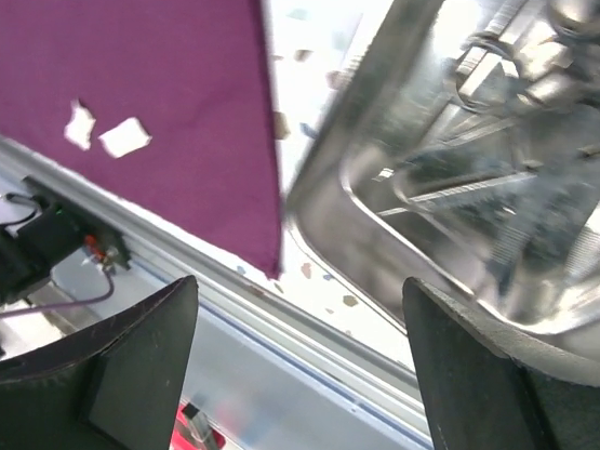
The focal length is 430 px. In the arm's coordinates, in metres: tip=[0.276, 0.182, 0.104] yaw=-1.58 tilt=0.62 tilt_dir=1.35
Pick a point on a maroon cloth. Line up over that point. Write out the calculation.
Maroon cloth: at (159, 44)
Spot straight below the gripper: (411, 161)
Error right in the picture ≈ -0.169 m
Error up in the picture ≈ 0.022 m
Picture right, in the arm's axes = (cos(yaw), sin(yaw)) = (cos(-1.58), sin(-1.58)) = (-0.009, -1.000)
Picture up, in the arm's axes = (-sin(yaw), cos(yaw)) = (1.000, -0.009)
Move = error right × picture right + error up × picture up = -0.169 × (-0.009, -1.000) + 0.022 × (1.000, -0.009) = (0.024, 0.169) m
Goal = tip + move = (0.276, 0.182) + (0.024, 0.169) = (0.300, 0.351) m
Length of the move = √(0.024² + 0.169²) = 0.171 m
Lined up to begin with (within 0.02 m)? 0.171 ≥ 0.02, so no
